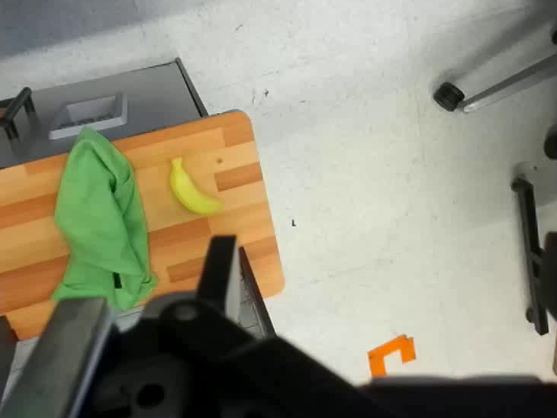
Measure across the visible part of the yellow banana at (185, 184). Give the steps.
True size ≈ 8.4 cm
Edges: (170, 168), (213, 214)
Apparent size = sqrt((213 - 170)^2 + (214 - 168)^2) = 63 px
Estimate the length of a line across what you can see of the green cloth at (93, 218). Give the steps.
True size ≈ 11.0 cm
Edges: (54, 217), (145, 220)
Apparent size = sqrt((145 - 54)^2 + (220 - 217)^2) = 91 px
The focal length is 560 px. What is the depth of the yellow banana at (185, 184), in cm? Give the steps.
Depth = focal length * true size / apparent size = 560 * 8.4 / 63 = 74.7 cm
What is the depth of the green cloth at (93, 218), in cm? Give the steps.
Depth = focal length * true size / apparent size = 560 * 11.0 / 91 = 67.7 cm
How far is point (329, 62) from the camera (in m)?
1.30
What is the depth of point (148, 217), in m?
0.74
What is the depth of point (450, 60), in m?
1.37
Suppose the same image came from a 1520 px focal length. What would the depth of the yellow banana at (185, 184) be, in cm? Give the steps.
Depth = focal length * true size / apparent size = 1520 * 8.4 / 63 = 202.7 cm
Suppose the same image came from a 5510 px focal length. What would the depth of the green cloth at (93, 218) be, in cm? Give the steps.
Depth = focal length * true size / apparent size = 5510 * 11.0 / 91 = 666.0 cm
